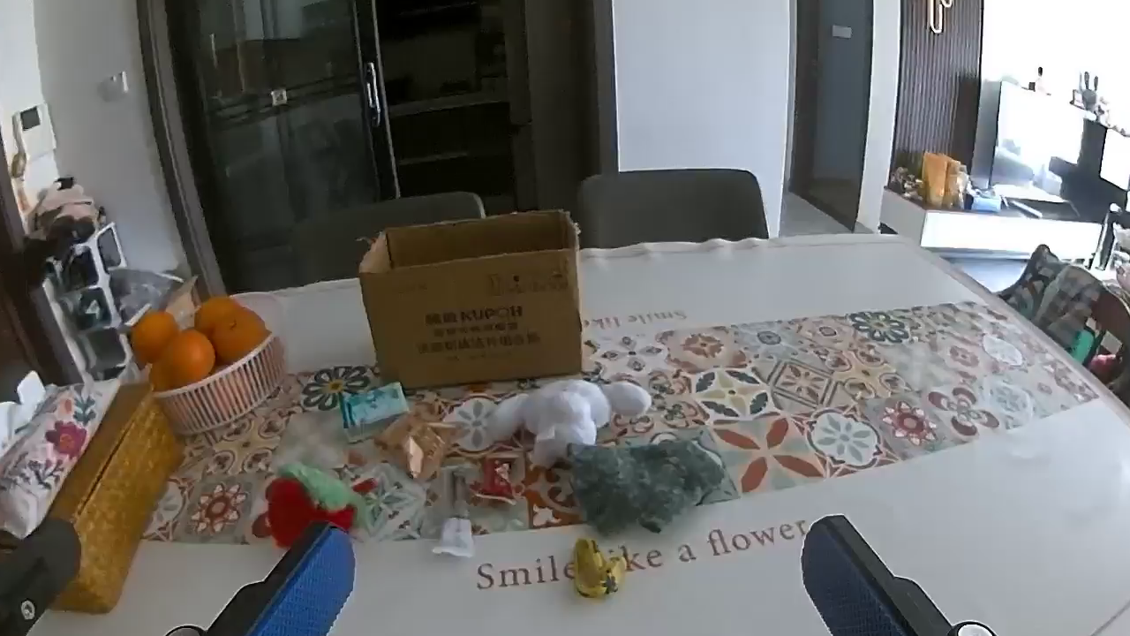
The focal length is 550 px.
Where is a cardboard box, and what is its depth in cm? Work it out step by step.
Pixel: (463, 301)
Edges: (364, 308), (578, 291)
Size in pixels = √((578 − 364)² + (308 − 291)²) = 215 px
Real size ≈ 22.9 cm
Depth = focal length × real size ÷ size in pixels = 550 × 22.9 ÷ 215 = 58.6 cm
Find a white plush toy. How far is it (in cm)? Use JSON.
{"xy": [566, 412], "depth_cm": 47.7}
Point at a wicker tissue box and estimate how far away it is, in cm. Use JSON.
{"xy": [115, 484], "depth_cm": 38.9}
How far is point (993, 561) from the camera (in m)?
0.35
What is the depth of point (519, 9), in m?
1.55
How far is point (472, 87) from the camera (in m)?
3.18
